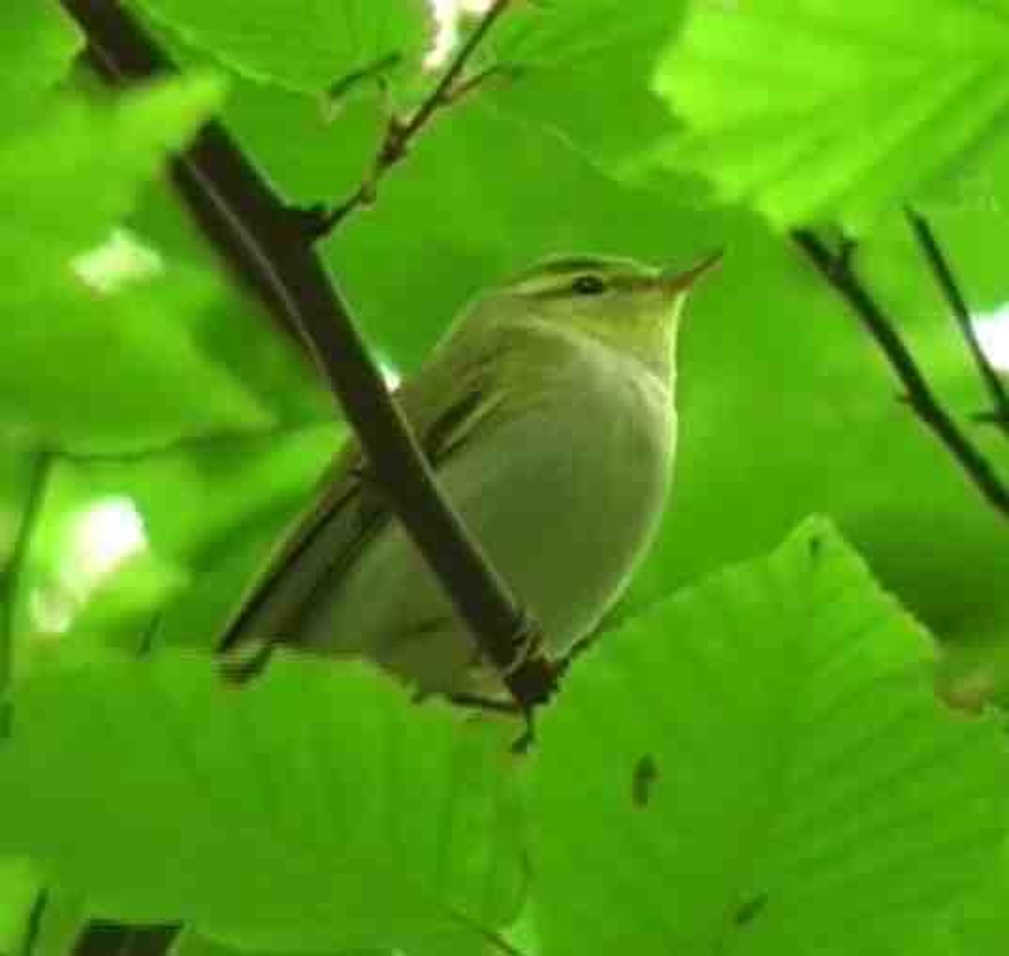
Q1. Before I do anything, I need to know how wide the small green warbler is.
A1. 44 mm

Q2. Distance of the small green warbler from the lens?
A2. 518 mm

